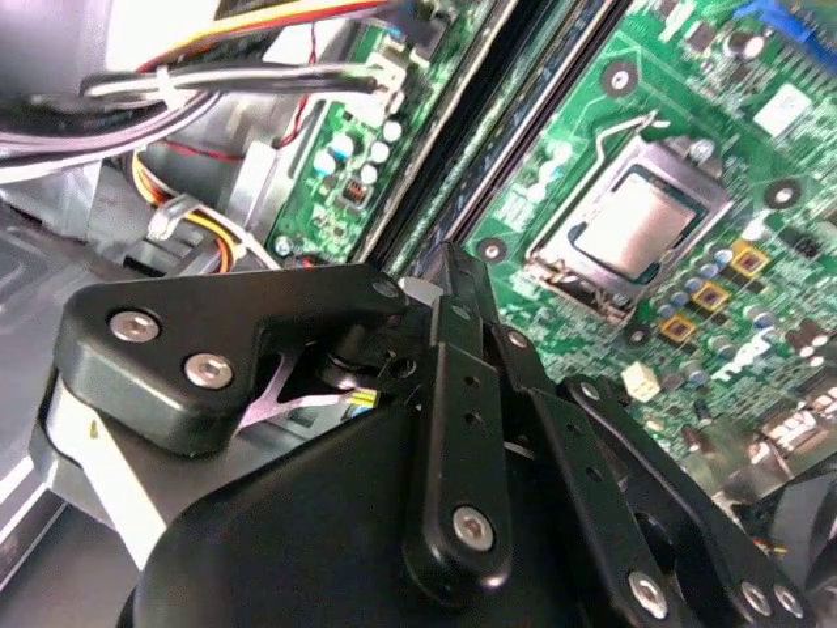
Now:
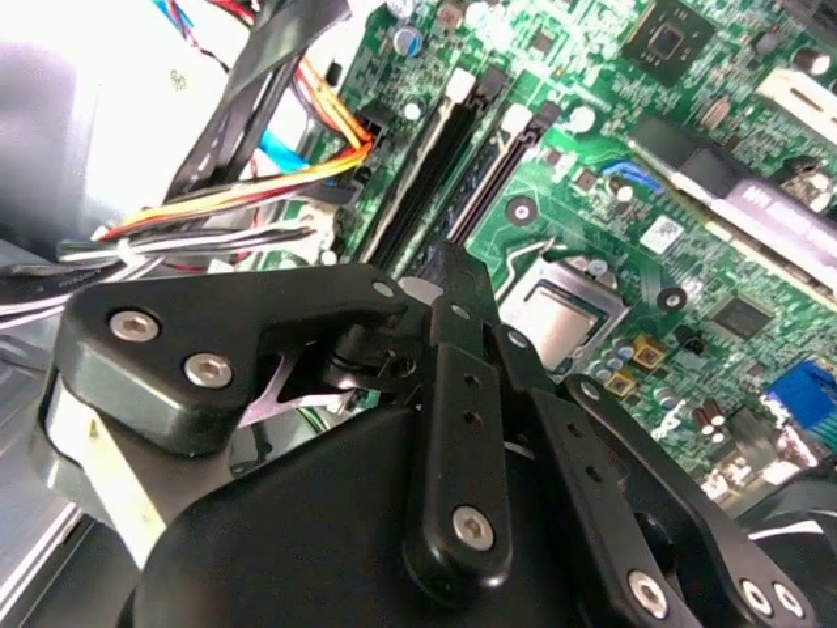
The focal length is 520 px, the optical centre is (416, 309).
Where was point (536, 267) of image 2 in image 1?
[631, 148]
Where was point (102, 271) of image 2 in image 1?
[136, 113]
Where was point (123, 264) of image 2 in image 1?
[163, 106]
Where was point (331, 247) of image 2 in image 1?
[396, 116]
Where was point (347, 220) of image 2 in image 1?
[412, 90]
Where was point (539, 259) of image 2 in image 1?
[635, 139]
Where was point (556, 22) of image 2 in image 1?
out of view
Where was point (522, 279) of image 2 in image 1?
[612, 164]
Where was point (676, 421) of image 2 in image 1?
[765, 345]
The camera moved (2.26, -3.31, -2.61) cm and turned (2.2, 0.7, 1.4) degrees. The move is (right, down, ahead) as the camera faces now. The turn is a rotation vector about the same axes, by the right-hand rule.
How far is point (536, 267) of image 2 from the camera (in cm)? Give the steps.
Same point in image 1: (631, 148)
Lens distortion: small
Without the rotation = (631, 148) rotated by (-2.2, -0.7, -1.4) degrees = (618, 165)
Disparity in y = 165 - 267 = -102 px
Pixels from centre = 165 - 309 = -144 px
Depth = (focal length * move down - pixels from centre * move ahead) / disparity = (520 * (-3.31) - (-144) * (-2.61)) / (-102) = (-1721.2 - 375.84) / (-102) = -2097.04 / (-102) = 20.6 cm
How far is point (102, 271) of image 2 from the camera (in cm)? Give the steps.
Same point in image 1: (136, 113)
Lens distortion: small
Without the rotation = (136, 113) rotated by (-2.2, -0.7, -1.4) degrees = (127, 141)
Disparity in y = 141 - 271 = -130 px
Pixels from centre = 141 - 309 = -168 px
Depth = (focal length * move down - pixels from centre * move ahead) / disparity = (520 * (-3.31) - (-168) * (-2.61)) / (-130) = (-1721.2 - 438.48) / (-130) = -2159.68 / (-130) = 16.6 cm
